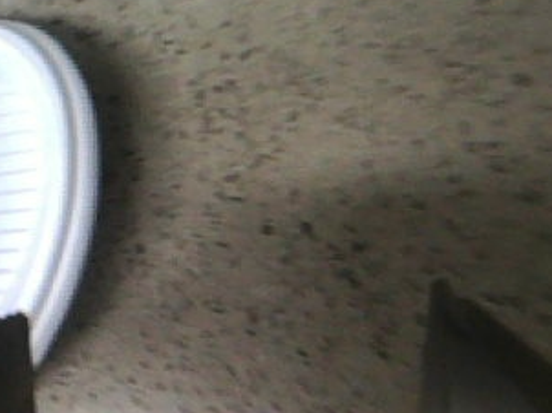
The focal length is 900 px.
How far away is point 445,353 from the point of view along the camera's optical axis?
111 mm

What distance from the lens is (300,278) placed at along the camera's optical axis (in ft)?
0.695

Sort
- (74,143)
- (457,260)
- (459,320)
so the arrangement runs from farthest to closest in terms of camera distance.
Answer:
(457,260) → (74,143) → (459,320)

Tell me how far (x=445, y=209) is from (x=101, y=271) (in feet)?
0.269

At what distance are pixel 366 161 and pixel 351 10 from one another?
0.037m

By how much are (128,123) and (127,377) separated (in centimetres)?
6.0

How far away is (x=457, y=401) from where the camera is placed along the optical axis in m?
0.107

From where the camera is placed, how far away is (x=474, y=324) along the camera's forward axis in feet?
0.353

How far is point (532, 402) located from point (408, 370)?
0.393 feet

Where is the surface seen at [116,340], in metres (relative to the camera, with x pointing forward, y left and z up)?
(0.213, 0.038, -0.032)

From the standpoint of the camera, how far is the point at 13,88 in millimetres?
188

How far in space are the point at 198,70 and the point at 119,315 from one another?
2.43 inches

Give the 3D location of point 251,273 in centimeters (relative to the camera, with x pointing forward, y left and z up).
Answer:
(21.2, 0.6, -1.6)

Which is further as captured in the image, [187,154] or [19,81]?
[187,154]

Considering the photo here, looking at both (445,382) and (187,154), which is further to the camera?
(187,154)

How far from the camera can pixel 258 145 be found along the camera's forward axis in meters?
0.215

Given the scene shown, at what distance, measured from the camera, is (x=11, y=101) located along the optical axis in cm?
18.9

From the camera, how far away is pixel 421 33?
8.46 inches

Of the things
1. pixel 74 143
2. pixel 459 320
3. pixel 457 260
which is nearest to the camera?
pixel 459 320

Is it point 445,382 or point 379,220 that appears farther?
point 379,220

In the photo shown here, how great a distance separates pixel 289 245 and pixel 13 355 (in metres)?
0.110

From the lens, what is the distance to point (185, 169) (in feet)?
0.707

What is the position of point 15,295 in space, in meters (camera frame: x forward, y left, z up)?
(0.186, 0.054, -0.018)
